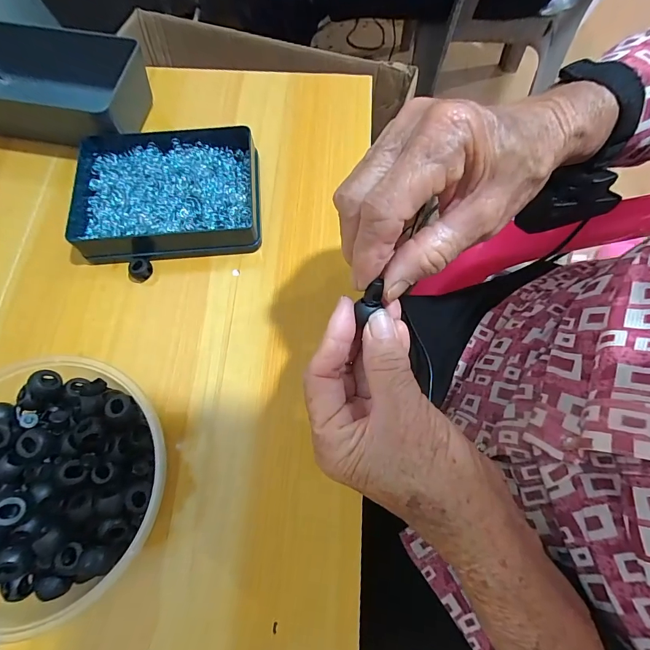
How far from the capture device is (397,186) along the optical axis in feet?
0.519

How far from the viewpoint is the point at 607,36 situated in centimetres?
134.6

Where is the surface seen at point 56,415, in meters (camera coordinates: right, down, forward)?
(-0.163, 0.054, 0.223)

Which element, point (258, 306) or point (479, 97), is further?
point (479, 97)

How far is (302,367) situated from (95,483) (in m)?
0.149

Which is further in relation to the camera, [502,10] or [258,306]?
[502,10]

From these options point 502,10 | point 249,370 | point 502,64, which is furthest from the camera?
point 502,64

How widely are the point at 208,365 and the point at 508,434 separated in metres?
0.222

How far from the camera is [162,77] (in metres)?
0.383

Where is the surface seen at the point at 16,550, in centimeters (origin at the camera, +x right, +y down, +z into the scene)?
(-16.9, 12.3, 20.2)

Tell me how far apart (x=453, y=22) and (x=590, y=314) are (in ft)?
2.247

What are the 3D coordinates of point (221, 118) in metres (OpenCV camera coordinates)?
(-0.115, -0.229, 0.409)

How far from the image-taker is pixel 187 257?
312mm

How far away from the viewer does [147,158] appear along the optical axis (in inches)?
12.80

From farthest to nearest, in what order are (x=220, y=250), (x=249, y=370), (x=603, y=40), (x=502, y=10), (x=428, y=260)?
(x=603, y=40) > (x=502, y=10) > (x=220, y=250) > (x=249, y=370) > (x=428, y=260)

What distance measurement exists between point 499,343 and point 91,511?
1.031 feet

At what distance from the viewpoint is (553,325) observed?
0.283 meters

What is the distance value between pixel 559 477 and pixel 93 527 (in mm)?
272

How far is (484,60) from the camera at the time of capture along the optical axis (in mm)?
1080

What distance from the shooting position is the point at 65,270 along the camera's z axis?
30.8cm

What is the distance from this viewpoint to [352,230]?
0.603ft

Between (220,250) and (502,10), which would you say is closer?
(220,250)

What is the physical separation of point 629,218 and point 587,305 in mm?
167
